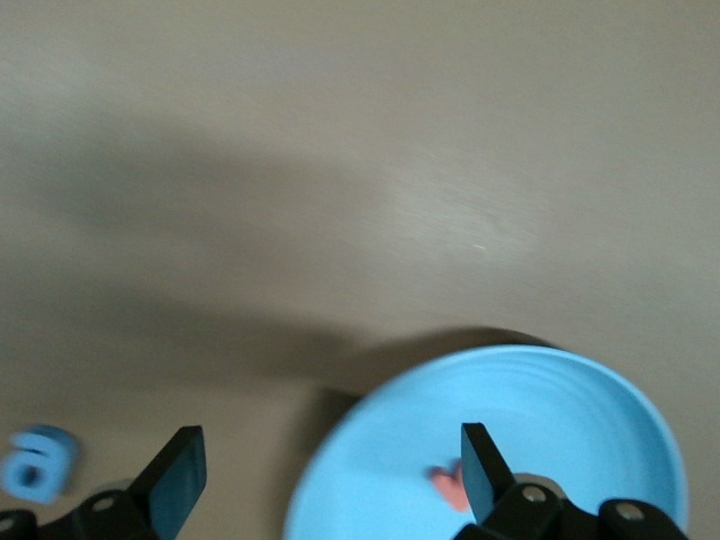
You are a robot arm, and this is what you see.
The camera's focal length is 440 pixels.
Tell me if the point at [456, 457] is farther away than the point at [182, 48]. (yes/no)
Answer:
yes
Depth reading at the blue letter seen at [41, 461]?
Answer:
197 millimeters
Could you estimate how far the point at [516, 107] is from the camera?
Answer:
201 millimeters
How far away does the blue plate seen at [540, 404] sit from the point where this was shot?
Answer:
218 millimeters
